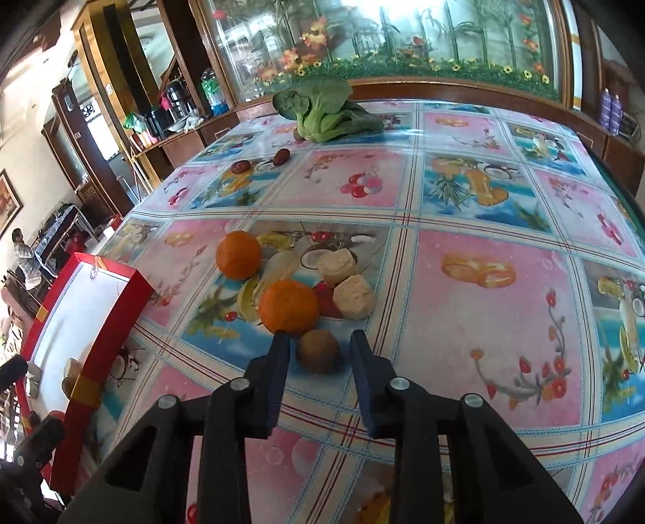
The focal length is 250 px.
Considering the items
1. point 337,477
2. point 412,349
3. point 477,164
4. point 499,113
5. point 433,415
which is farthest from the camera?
point 499,113

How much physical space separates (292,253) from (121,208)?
3.865 metres

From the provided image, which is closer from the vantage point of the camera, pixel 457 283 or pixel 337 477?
pixel 337 477

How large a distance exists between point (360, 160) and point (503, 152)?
195 mm

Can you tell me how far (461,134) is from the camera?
0.887ft

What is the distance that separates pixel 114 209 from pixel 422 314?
4035mm

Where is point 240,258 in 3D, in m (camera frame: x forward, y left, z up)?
(0.163, 0.054, 0.010)

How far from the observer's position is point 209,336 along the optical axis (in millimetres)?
155

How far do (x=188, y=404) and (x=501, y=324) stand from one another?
0.511 feet

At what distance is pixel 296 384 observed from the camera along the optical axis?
0.399 feet

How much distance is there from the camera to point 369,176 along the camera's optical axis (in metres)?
0.235

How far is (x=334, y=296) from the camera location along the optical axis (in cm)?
13.8

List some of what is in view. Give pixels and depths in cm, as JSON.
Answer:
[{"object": "brown fruit", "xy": [318, 352], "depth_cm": 11.5}, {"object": "tabletop", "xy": [484, 306], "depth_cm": 12.2}]

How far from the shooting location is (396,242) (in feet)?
0.553

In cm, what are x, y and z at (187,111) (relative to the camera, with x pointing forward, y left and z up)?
(128.4, 92.0, 112.3)

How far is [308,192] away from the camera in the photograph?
0.240 m

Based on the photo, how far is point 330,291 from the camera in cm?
15.6

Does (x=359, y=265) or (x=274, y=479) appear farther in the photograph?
(x=359, y=265)
